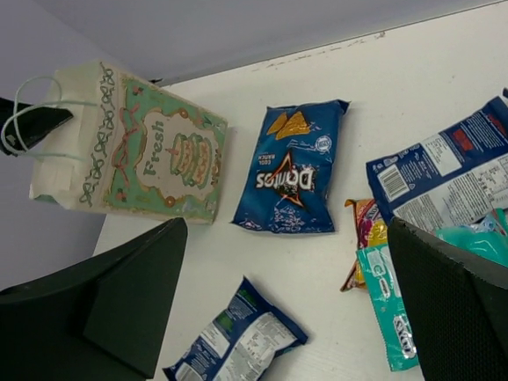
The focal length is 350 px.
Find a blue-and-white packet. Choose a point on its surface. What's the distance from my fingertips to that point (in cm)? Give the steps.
Where the fingertips would meet: at (285, 217), depth ≈ 14.9 cm
Blue-and-white packet: at (461, 171), depth ≈ 39.6 cm
Ahead = object depth − fingertip depth = 39.6 − 14.9 = 24.7 cm
Right of the fingertips ≈ 20.1 cm
Down from the fingertips ≈ -2.3 cm
Distance = √(ahead² + right² + down²) = √(24.7² + 20.1² + (-2.3)²) = 31.9 cm
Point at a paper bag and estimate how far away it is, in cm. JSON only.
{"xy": [148, 157], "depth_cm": 52.3}
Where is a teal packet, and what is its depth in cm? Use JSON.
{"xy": [388, 302], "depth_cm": 39.1}
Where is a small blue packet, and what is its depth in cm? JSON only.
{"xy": [237, 337], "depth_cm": 46.7}
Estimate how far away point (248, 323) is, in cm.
47.2
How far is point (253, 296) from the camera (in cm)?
50.3
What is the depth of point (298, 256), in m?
0.518
